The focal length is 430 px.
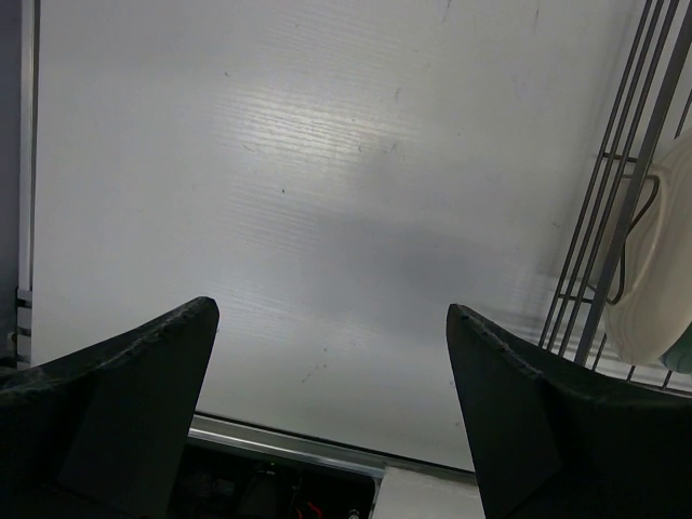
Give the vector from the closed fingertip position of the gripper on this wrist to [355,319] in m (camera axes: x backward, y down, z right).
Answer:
(-0.219, 0.032, 0.014)

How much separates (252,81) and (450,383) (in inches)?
11.87

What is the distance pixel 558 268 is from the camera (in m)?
0.35

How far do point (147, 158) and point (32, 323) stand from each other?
0.640 ft

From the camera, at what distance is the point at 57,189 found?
1.177ft

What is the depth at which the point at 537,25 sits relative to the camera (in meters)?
0.30

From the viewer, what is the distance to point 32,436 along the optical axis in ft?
0.21

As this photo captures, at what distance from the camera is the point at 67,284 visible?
0.38 metres

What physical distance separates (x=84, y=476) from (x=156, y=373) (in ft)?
0.10

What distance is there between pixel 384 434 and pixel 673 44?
0.38 m

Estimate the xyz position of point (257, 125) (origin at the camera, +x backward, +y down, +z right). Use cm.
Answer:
(-33.5, -10.9, -7.0)

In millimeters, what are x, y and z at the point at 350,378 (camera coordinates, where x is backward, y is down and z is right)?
(-382, 104, 4)

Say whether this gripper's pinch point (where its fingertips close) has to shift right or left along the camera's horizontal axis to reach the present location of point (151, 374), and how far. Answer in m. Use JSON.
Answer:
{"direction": "left", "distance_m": 0.041}

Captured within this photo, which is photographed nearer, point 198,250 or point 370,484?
point 198,250

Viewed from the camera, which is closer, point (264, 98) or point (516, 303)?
point (264, 98)

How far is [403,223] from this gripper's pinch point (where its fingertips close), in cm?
20.9

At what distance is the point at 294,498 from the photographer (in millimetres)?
388

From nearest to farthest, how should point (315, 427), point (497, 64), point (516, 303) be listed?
point (497, 64)
point (516, 303)
point (315, 427)

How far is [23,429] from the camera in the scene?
63mm

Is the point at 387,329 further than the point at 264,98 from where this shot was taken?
Yes

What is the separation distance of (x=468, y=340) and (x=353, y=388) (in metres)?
0.28

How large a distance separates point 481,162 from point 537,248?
0.275 ft

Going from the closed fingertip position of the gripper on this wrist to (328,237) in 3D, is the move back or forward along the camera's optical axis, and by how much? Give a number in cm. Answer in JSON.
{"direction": "forward", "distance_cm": 20.3}

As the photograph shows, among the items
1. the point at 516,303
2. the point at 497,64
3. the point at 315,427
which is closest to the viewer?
the point at 497,64

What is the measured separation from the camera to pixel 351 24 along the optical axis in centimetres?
31.3

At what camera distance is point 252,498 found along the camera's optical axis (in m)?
0.36

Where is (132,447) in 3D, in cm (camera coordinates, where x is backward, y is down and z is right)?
(-9.4, 4.1, -4.8)
